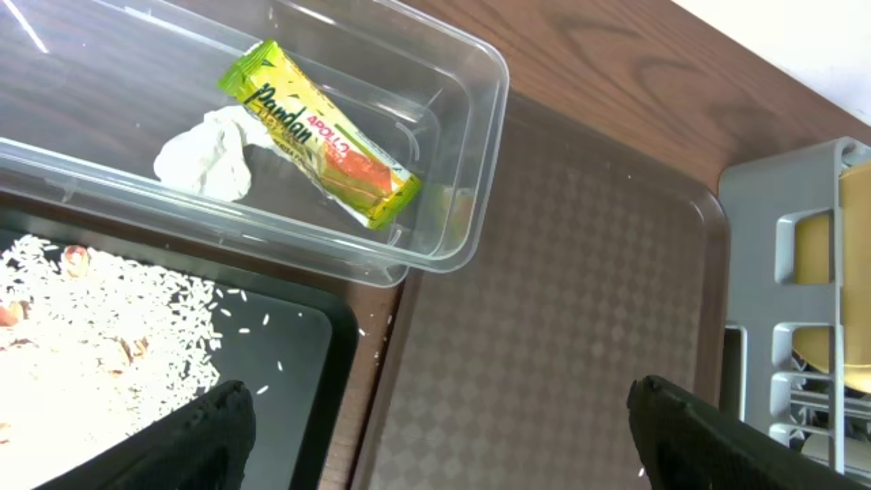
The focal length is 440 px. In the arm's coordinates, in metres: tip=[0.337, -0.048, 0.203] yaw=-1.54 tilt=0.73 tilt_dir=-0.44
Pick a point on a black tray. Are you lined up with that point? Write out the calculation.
Black tray: pixel (309, 339)
Spot straight below the gripper: (314, 350)
Offset right in the picture: about -0.004 m
Offset up in the picture: about 0.008 m
Picture right, in the arm's axes = (cos(yaw), sin(yaw)) = (cos(-1.54), sin(-1.54)) = (0.031, -1.000)
Picture up, in the arm's axes = (-sin(yaw), cos(yaw)) = (1.000, 0.031)
Move = offset right * picture right + offset up * picture up = -0.004 * (0.031, -1.000) + 0.008 * (1.000, 0.031) = (0.008, 0.004) m
New position = tip + move = (0.337, -0.048) + (0.008, 0.004) = (0.345, -0.044) m
Length of the move = sqrt(0.008^2 + 0.004^2) = 0.009 m
Lined up (within 0.02 m)? 0.009 < 0.02, so yes
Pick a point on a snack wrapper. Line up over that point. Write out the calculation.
Snack wrapper: pixel (343, 162)
Spot straight below the gripper: (314, 350)
Offset right in the picture: about 0.009 m
Offset up in the picture: about 0.124 m
Picture right, in the arm's axes = (cos(yaw), sin(yaw)) = (cos(-1.54), sin(-1.54)) = (0.031, -1.000)
Picture up, in the arm's axes = (-sin(yaw), cos(yaw)) = (1.000, 0.031)
Move = offset right * picture right + offset up * picture up = 0.009 * (0.031, -1.000) + 0.124 * (1.000, 0.031) = (0.124, -0.005) m
New position = tip + move = (0.337, -0.048) + (0.124, -0.005) = (0.461, -0.053) m
Length of the move = sqrt(0.124^2 + (-0.005)^2) = 0.124 m
Lined up to begin with (within 0.02 m)? 0.124 >= 0.02, so no
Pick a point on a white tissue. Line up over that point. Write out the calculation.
White tissue: pixel (200, 168)
Spot straight below the gripper: (314, 350)
Offset right in the picture: about -0.073 m
Offset up in the picture: about 0.102 m
Picture right, in the arm's axes = (cos(yaw), sin(yaw)) = (cos(-1.54), sin(-1.54)) = (0.031, -1.000)
Picture up, in the arm's axes = (-sin(yaw), cos(yaw)) = (1.000, 0.031)
Move = offset right * picture right + offset up * picture up = -0.073 * (0.031, -1.000) + 0.102 * (1.000, 0.031) = (0.100, 0.076) m
New position = tip + move = (0.337, -0.048) + (0.100, 0.076) = (0.437, 0.028) m
Length of the move = sqrt(0.100^2 + 0.076^2) = 0.126 m
Lined up to begin with (within 0.02 m)? 0.126 >= 0.02, so no
